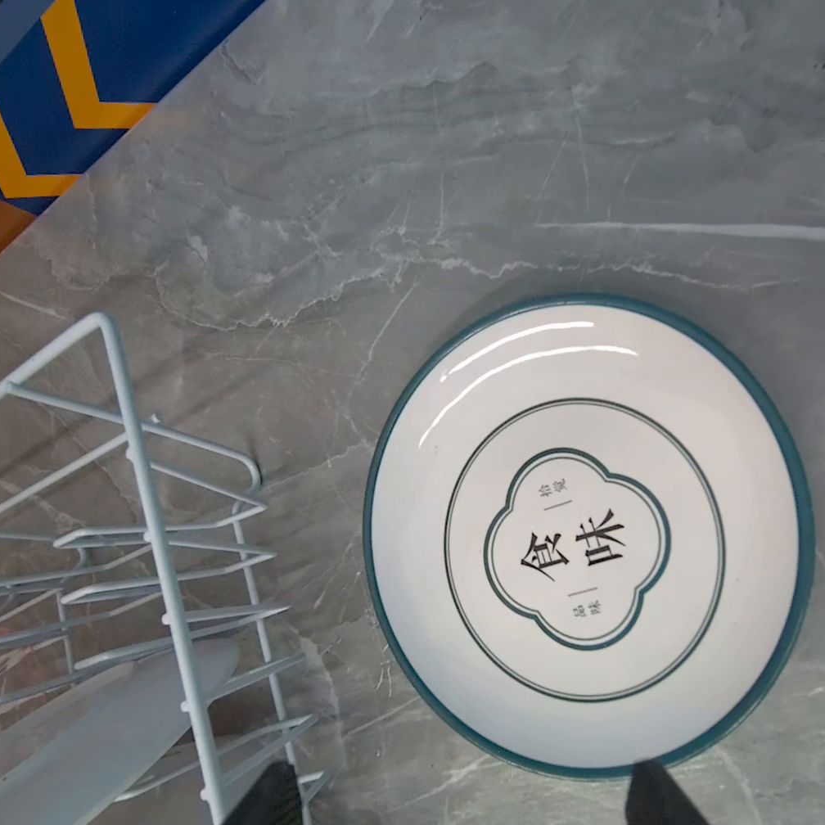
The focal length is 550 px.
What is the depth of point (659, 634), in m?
0.21
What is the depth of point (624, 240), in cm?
23.3
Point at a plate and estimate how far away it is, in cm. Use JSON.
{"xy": [587, 526], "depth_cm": 22.6}
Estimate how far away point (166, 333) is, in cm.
33.8
